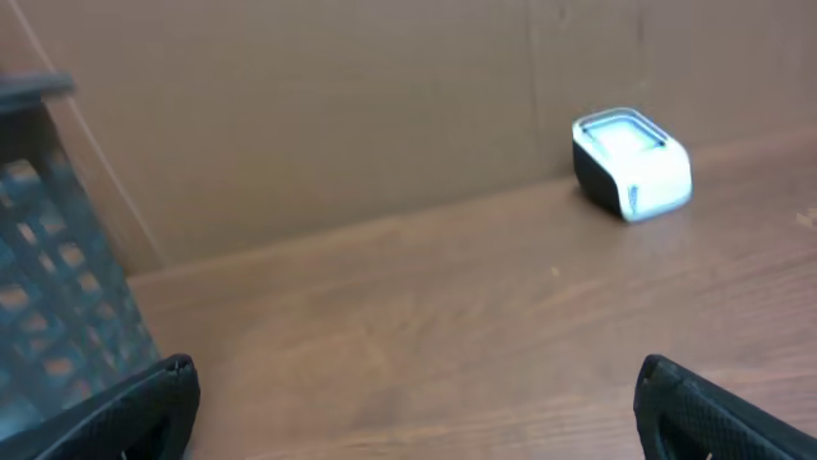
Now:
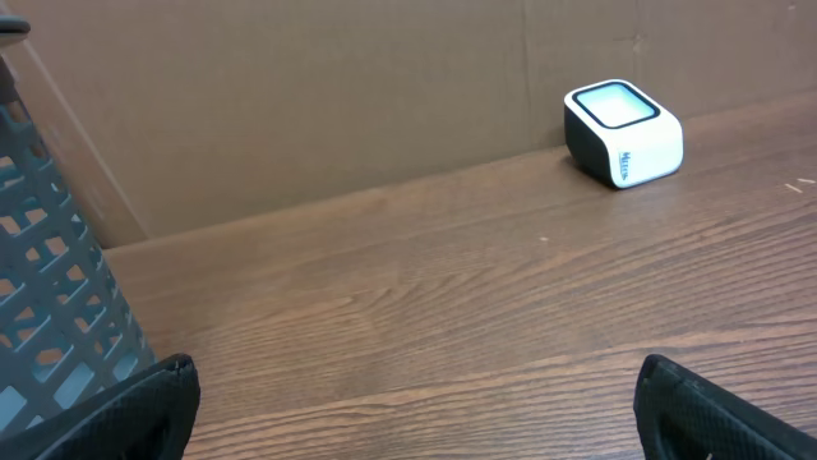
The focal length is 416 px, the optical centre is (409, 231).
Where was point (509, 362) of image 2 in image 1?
[524, 399]
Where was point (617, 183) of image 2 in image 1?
[627, 217]
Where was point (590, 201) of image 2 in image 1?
[601, 234]
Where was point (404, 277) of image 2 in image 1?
[417, 310]
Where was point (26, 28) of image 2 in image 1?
[70, 87]
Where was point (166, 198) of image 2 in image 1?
[183, 227]
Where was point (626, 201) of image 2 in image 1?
[636, 234]
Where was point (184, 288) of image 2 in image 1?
[200, 317]
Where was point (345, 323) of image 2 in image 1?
[360, 357]
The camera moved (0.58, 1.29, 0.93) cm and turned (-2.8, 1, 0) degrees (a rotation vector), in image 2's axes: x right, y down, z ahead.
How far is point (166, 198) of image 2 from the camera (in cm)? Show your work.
Match in image 1: (183, 227)
Lens distortion: small
Corrected for the turn = (183, 227) rotated by (2.8, -1, 0) degrees = (173, 207)
Parallax in y = 207 - 198 = 9 px, too small to triangulate
Depth by eye ~ 63.8 cm
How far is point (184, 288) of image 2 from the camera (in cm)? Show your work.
Match in image 1: (200, 317)
Lens distortion: small
Corrected for the turn = (200, 317) rotated by (2.8, -1, 0) degrees = (193, 297)
Parallax in x = 193 - 184 = 9 px, too small to triangulate
Depth by eye ~ 49.8 cm
